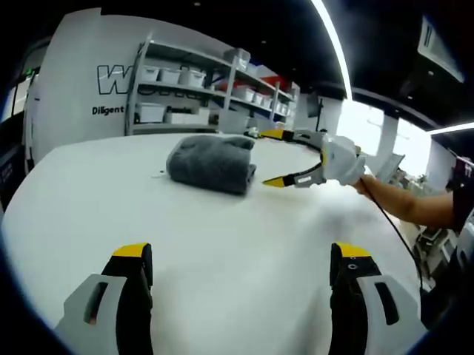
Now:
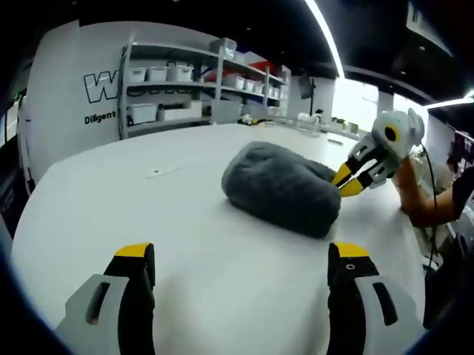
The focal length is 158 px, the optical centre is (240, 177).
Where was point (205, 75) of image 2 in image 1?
[216, 84]
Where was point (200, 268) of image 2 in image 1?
[198, 268]
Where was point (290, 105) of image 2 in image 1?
[296, 122]
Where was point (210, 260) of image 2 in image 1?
[209, 262]
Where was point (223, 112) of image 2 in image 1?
[229, 123]
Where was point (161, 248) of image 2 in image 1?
[158, 245]
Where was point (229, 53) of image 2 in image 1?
[242, 64]
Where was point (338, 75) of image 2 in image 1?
[345, 97]
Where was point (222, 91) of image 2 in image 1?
[231, 101]
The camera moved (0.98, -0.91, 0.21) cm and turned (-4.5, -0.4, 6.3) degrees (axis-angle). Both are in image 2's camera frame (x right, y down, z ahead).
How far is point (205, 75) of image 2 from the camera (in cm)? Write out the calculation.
In image 1: (216, 84)
Lens distortion: too large to triangulate
Estimated depth ≈ 261.8 cm
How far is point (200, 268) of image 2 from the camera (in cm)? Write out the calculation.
In image 1: (198, 268)
Lens distortion: too large to triangulate
Estimated depth ≈ 14.1 cm
